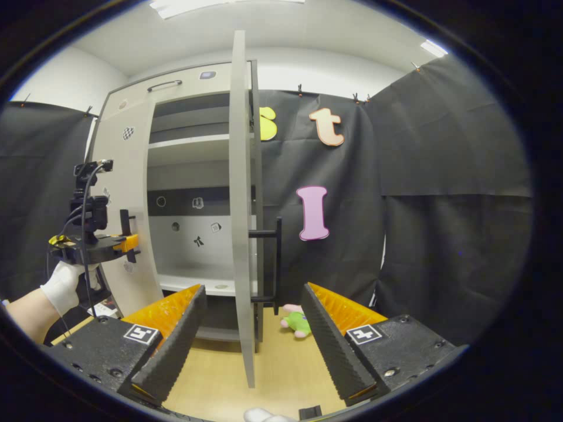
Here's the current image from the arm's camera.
[request] Where along the depth axis is pixel (399, 299), counting from the camera? Report lengths in meters.
[reply] Looks like 0.833 meters.
[request] Roughly how much farther back than pixel (170, 129) is pixel (402, 173)? Report lengths in meters.
[reply] by 0.213 meters
[request] distance from pixel (170, 129) to pixel (381, 252)? Report lengths in meters.
[reply] Around 1.370 meters, point to point.
[request] is pixel (204, 231) more distant from the lens than pixel (381, 252)
[reply] No.
[request] Depth estimate for pixel (194, 203), please. Report lengths in meters.
[reply] Close to 0.722 meters.
[request] Tell me how far into the scene pixel (206, 218) sits, measured from the camera. Report lengths in meters.
[reply] The camera is 0.735 meters from pixel (206, 218).
[request] Determine the distance from pixel (206, 218) to pixel (194, 203). Report lengths in meters.
[reply] Around 0.089 meters, point to point.
